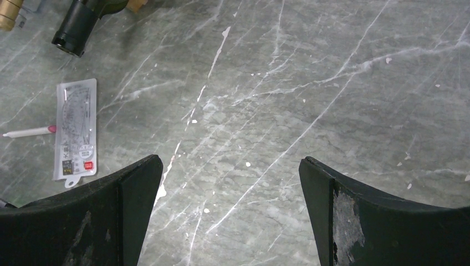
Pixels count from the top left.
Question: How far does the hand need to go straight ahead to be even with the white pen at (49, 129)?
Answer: 19.3 centimeters

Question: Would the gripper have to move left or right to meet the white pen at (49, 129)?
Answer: left

